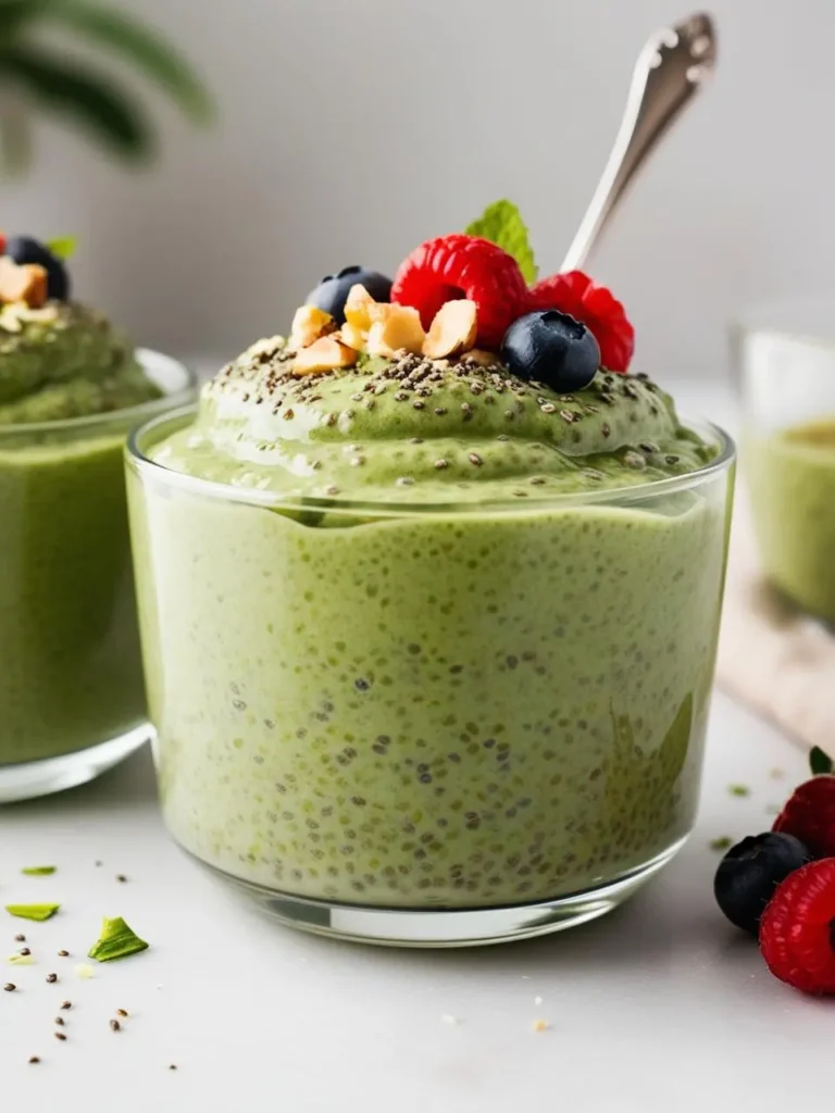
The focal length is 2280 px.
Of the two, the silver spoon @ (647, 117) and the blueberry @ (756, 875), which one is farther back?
The silver spoon is more distant.

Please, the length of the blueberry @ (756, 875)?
I make the blueberry @ (756, 875) about 1.5cm.

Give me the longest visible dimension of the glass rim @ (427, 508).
I'd put the glass rim @ (427, 508) at 8.4cm.

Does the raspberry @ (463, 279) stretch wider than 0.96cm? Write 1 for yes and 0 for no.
1

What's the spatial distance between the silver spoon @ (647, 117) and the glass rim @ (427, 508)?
About 11.5cm apart.

